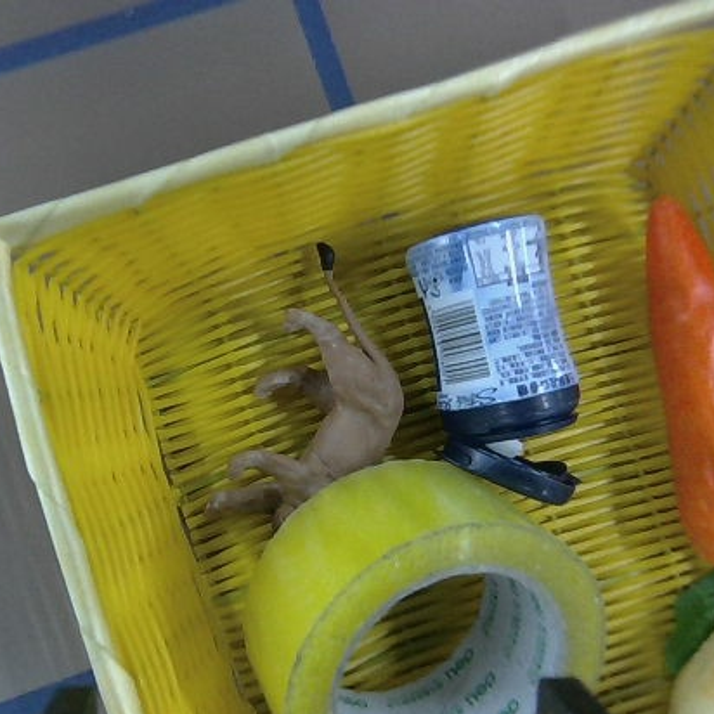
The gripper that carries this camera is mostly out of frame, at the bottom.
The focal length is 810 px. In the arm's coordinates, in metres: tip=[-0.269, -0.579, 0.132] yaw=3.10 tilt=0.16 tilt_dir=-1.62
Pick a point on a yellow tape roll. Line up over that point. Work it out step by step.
Yellow tape roll: pixel (423, 640)
Going straight down, the gripper lands at: (294, 627)
Offset right in the image ≈ 0.052 m
Offset up in the image ≈ -0.021 m
Image right, in the arm's axes = (cos(yaw), sin(yaw)) = (cos(3.10), sin(3.10)) = (-0.999, 0.042)
Image up, in the arm's axes = (-sin(yaw), cos(yaw)) = (-0.042, -0.999)
Move = offset right · image right + offset up · image up = 0.052 · (-0.999, 0.042) + (-0.021) · (-0.042, -0.999) = (-0.051, 0.023) m
New position = tip + move = (-0.269, -0.579) + (-0.051, 0.023) = (-0.320, -0.556) m
Distance to move = √((-0.051)² + 0.023²) = 0.056 m
Lined up before moving (within 0.02 m)? 0.056 ≥ 0.02, so no
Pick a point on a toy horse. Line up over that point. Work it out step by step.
Toy horse: pixel (328, 416)
Going straight down, the gripper lands at: (294, 627)
Offset right in the image ≈ 0.015 m
Offset up in the image ≈ 0.064 m
Image right, in the arm's axes = (cos(yaw), sin(yaw)) = (cos(3.10), sin(3.10)) = (-0.999, 0.042)
Image up, in the arm's axes = (-sin(yaw), cos(yaw)) = (-0.042, -0.999)
Move = offset right · image right + offset up · image up = 0.015 · (-0.999, 0.042) + 0.064 · (-0.042, -0.999) = (-0.018, -0.063) m
New position = tip + move = (-0.269, -0.579) + (-0.018, -0.063) = (-0.287, -0.642) m
Distance to move = √((-0.018)² + (-0.063)²) = 0.066 m
Lined up before moving (within 0.02 m)? 0.066 ≥ 0.02, so no
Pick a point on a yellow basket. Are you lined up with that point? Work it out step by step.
Yellow basket: pixel (40, 345)
Going straight down, the gripper lands at: (294, 627)
Offset right in the image ≈ -0.079 m
Offset up in the image ≈ 0.087 m
Image right, in the arm's axes = (cos(yaw), sin(yaw)) = (cos(3.10), sin(3.10)) = (-0.999, 0.042)
Image up, in the arm's axes = (-sin(yaw), cos(yaw)) = (-0.042, -0.999)
Move = offset right · image right + offset up · image up = -0.079 · (-0.999, 0.042) + 0.087 · (-0.042, -0.999) = (0.075, -0.090) m
New position = tip + move = (-0.269, -0.579) + (0.075, -0.090) = (-0.194, -0.669) m
Distance to move = √(0.075² + (-0.090)²) = 0.117 m
Lined up (within 0.02 m)? 0.117 ≥ 0.02, so no
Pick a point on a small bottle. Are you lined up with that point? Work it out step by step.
Small bottle: pixel (493, 331)
Going straight down, the gripper lands at: (294, 627)
Offset right in the image ≈ 0.069 m
Offset up in the image ≈ 0.090 m
Image right, in the arm's axes = (cos(yaw), sin(yaw)) = (cos(3.10), sin(3.10)) = (-0.999, 0.042)
Image up, in the arm's axes = (-sin(yaw), cos(yaw)) = (-0.042, -0.999)
Move = offset right · image right + offset up · image up = 0.069 · (-0.999, 0.042) + 0.090 · (-0.042, -0.999) = (-0.073, -0.087) m
New position = tip + move = (-0.269, -0.579) + (-0.073, -0.087) = (-0.342, -0.666) m
Distance to move = √((-0.073)² + (-0.087)²) = 0.114 m
Lined up (within 0.02 m)? 0.114 ≥ 0.02, so no
